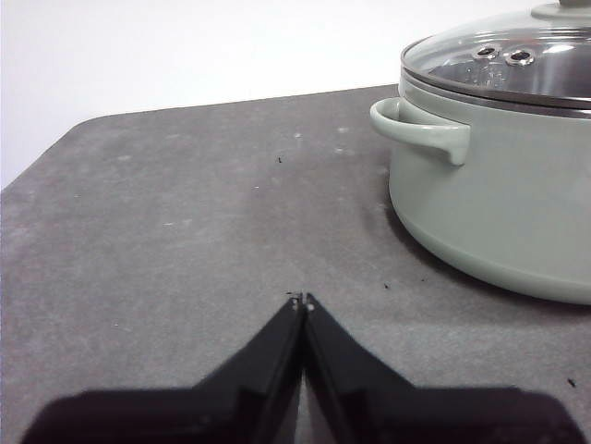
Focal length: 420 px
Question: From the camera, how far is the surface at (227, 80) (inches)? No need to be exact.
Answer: 29 in.

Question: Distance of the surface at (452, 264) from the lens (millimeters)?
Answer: 296 mm.

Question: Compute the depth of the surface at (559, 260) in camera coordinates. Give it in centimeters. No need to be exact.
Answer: 24 cm.

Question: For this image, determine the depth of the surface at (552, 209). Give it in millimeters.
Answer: 228 mm.

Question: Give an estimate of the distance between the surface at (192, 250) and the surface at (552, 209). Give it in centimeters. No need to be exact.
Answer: 27 cm.

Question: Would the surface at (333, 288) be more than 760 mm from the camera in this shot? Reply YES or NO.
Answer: NO.

